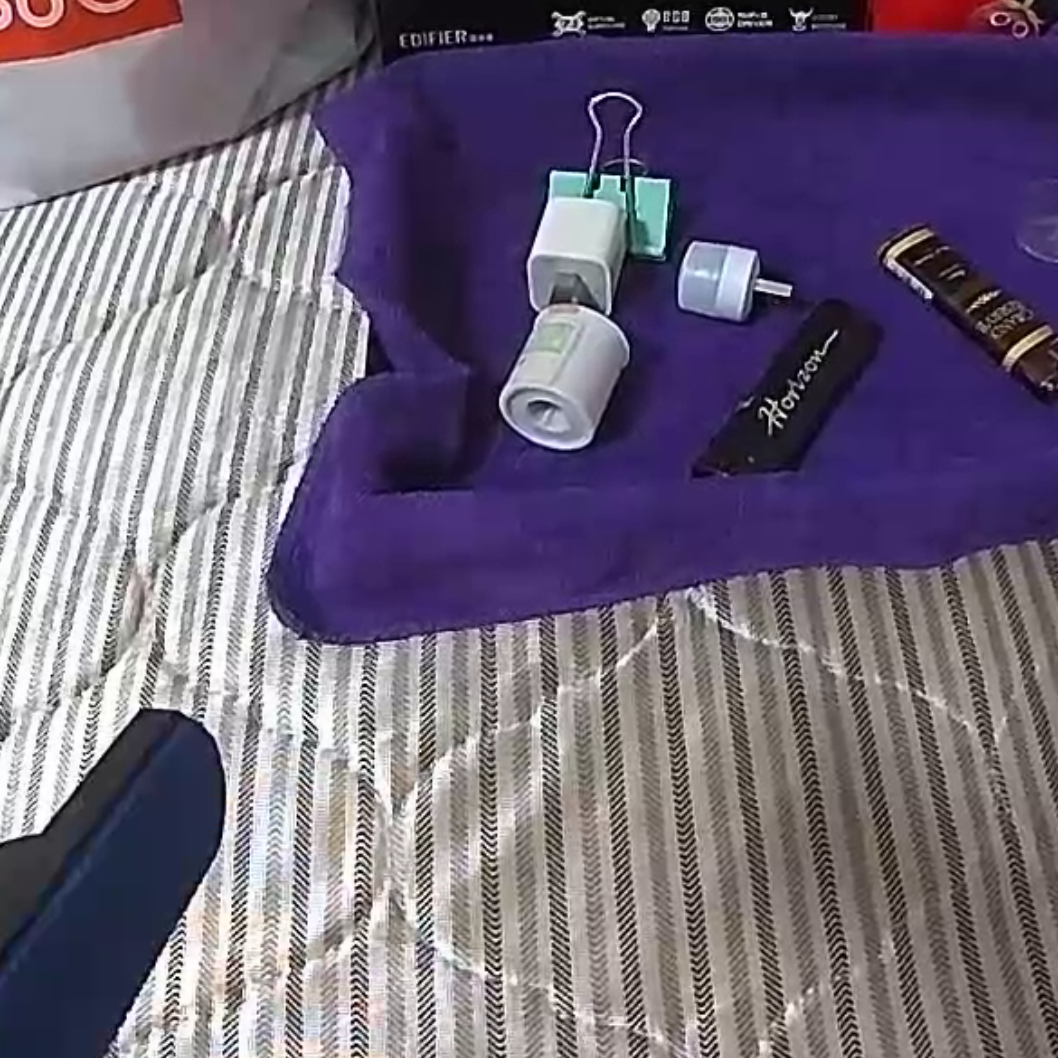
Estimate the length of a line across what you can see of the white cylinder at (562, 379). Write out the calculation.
Actual size ≈ 4.1 cm
Endpoints: (534, 444), (594, 310)
Apparent size = √((594 − 534)² + (444 − 310)²) = 147 px
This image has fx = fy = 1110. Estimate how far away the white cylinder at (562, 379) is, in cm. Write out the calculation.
Distance = focal length × actual size ÷ apparent size = 1110 × 4.1 ÷ 147 = 31.0 cm
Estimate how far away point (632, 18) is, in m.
0.442
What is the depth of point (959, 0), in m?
0.426
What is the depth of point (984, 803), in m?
0.255
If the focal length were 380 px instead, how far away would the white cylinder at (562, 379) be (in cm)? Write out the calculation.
Distance = focal length × actual size ÷ apparent size = 380 × 4.1 ÷ 147 = 10.6 cm
